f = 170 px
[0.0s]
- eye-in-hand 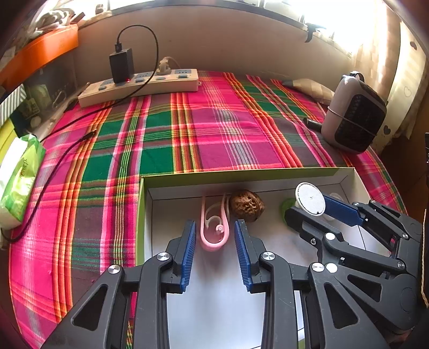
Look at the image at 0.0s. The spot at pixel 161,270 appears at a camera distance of 7 cm.
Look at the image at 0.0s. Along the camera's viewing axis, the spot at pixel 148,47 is 30 cm out.
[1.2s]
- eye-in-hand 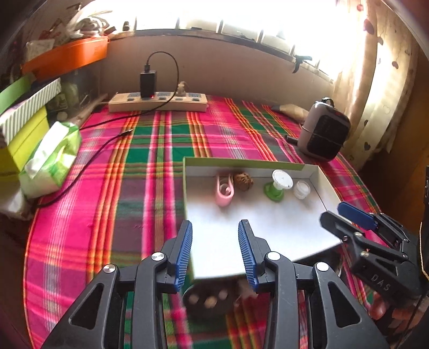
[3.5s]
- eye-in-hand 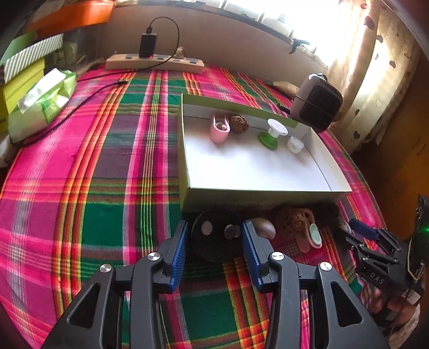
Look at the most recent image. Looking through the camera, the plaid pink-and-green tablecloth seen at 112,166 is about 14 cm away.
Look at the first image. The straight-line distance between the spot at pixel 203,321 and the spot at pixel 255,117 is 27 cm.
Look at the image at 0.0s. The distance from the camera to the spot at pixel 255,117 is 24 cm.
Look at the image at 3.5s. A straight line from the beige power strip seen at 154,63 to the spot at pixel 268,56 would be 42 cm long.
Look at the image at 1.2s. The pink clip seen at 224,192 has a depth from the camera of 21 cm.
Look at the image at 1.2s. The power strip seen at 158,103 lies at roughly 35 cm from the camera.
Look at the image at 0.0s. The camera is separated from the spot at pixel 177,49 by 32 cm.
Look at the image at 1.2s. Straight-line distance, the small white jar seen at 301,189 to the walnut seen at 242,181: 10 cm.
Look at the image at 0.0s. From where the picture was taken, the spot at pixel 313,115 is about 29 cm away.
